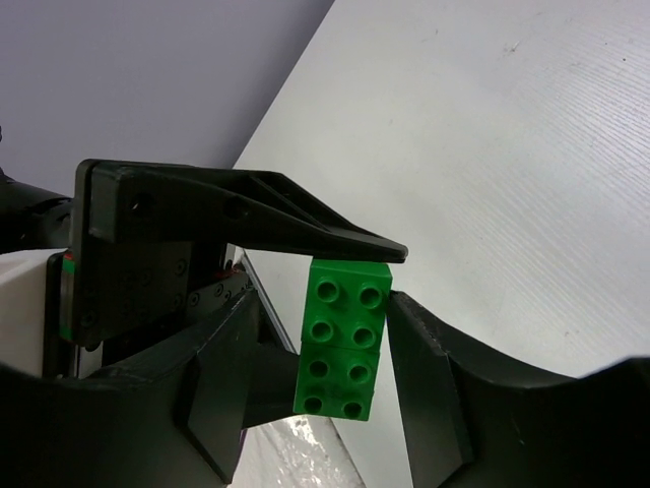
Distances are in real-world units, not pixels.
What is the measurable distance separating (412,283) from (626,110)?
0.758ft

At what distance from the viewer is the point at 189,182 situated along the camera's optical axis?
0.428 ft

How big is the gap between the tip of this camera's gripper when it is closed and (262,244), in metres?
0.030

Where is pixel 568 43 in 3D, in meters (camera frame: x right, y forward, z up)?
(0.216, 0.345, 0.174)

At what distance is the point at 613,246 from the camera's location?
30.3 centimetres

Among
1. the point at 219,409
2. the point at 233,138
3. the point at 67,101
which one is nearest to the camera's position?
the point at 219,409

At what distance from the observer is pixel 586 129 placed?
326mm

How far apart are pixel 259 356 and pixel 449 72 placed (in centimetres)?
36.6

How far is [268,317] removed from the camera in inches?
22.13

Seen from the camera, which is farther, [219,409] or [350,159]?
[350,159]

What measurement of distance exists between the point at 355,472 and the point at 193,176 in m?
0.404

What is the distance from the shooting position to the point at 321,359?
150mm

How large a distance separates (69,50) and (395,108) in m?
0.415

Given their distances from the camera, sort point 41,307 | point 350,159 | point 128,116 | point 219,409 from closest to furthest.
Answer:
point 219,409, point 41,307, point 350,159, point 128,116

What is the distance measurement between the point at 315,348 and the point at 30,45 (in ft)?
1.815

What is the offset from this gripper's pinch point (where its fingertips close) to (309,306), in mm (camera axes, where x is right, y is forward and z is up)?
(-5, -1, -3)

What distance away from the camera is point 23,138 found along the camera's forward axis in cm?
54.5

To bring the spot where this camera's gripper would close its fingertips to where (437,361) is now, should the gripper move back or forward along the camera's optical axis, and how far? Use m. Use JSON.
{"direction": "back", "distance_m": 0.067}

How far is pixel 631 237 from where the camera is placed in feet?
0.973

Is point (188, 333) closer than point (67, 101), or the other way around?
point (188, 333)

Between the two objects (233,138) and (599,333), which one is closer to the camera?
(599,333)

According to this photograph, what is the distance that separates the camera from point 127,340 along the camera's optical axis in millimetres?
154

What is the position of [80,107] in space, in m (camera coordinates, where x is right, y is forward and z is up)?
(-0.335, 0.551, 0.188)

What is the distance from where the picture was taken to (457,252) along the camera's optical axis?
1.275 ft

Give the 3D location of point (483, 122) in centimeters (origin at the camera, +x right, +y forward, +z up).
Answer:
(15.9, 38.8, 11.7)

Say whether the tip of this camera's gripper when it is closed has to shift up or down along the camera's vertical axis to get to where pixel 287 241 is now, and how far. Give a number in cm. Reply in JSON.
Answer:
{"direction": "up", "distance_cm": 2.1}

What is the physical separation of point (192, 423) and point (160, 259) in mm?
86
